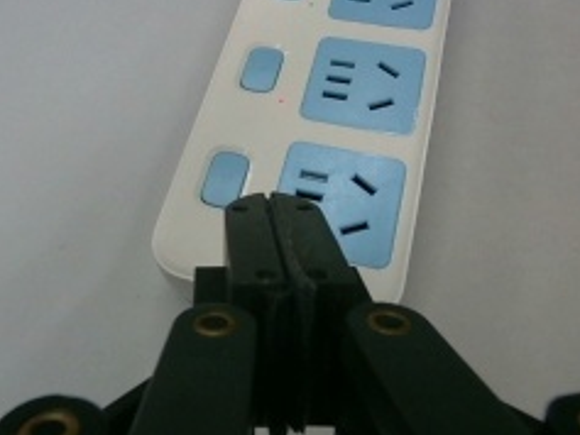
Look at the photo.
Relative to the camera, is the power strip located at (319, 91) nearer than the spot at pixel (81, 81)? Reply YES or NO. YES
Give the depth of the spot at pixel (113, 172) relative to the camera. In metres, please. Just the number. 0.193
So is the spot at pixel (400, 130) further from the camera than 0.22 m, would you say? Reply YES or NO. NO
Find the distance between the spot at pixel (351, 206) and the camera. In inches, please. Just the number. 6.0
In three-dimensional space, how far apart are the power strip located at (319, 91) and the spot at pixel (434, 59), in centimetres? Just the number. 3.8
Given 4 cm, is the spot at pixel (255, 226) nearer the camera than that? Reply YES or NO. NO
